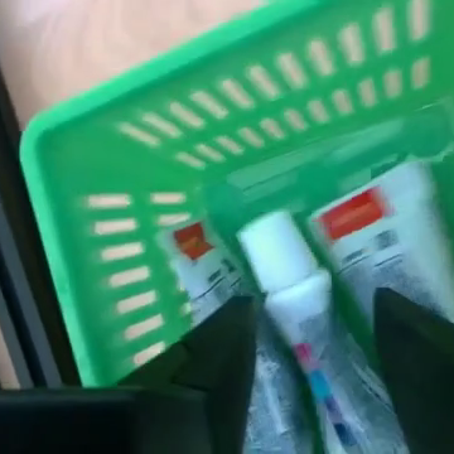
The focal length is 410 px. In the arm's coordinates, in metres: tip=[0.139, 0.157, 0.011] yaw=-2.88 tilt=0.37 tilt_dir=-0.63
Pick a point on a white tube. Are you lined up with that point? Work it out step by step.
White tube: at (296, 296)
Going straight down, the gripper lands at: (316, 297)
Gap right in the image ≈ -0.005 m
Gap up in the image ≈ 0.000 m
Image right, in the arm's axes = (cos(yaw), sin(yaw)) = (cos(-2.88), sin(-2.88)) = (-0.966, -0.259)
Image up, in the arm's axes = (-sin(yaw), cos(yaw)) = (0.259, -0.966)
Move = gap right · image right + gap up · image up = -0.005 · (-0.966, -0.259) + 0.000 · (0.259, -0.966) = (0.005, 0.001) m
Goal = tip + move = (0.139, 0.157) + (0.005, 0.001) = (0.144, 0.158) m
Distance to move = √(0.005² + 0.001²) = 0.005 m
Lined up (within 0.02 m)? 0.005 < 0.02, so yes
